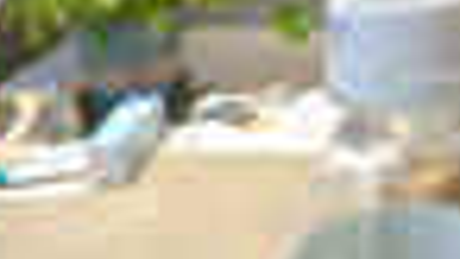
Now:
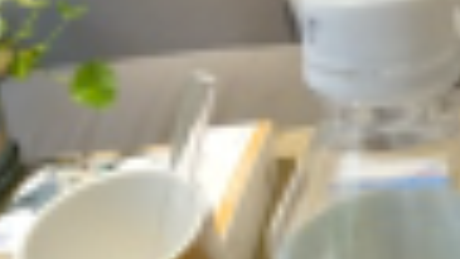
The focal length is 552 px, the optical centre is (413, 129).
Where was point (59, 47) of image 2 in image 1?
hidden
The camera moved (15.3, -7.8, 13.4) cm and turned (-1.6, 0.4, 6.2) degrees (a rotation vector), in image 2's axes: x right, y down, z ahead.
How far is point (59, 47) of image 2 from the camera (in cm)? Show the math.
Same point in image 1: hidden, so can't triangulate
Depth by eye: about 135.9 cm
